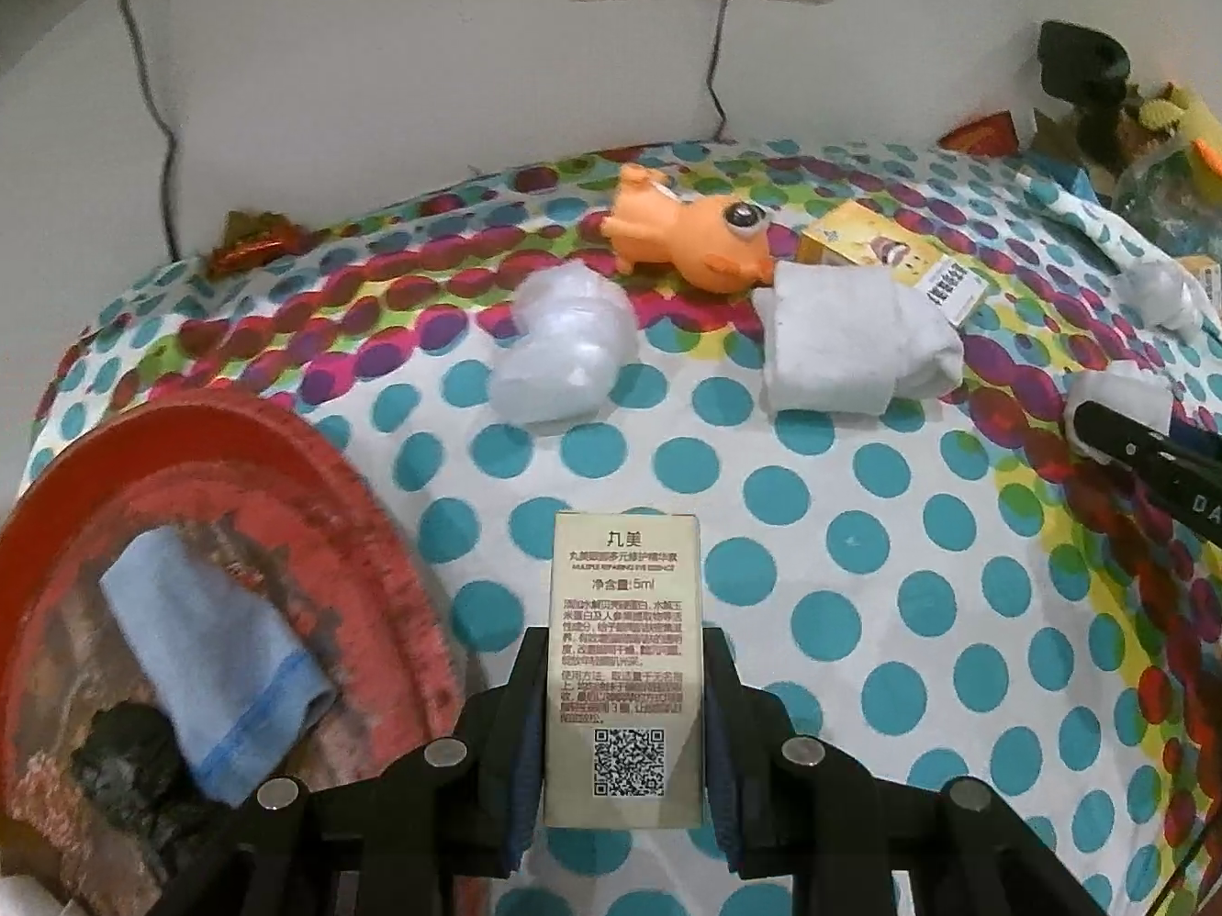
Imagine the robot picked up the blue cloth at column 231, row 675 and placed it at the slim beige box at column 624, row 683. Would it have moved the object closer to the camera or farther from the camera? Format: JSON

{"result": "closer"}

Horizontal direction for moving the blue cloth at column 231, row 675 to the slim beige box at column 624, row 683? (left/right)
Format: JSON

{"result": "right"}

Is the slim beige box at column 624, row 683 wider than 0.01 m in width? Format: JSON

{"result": true}

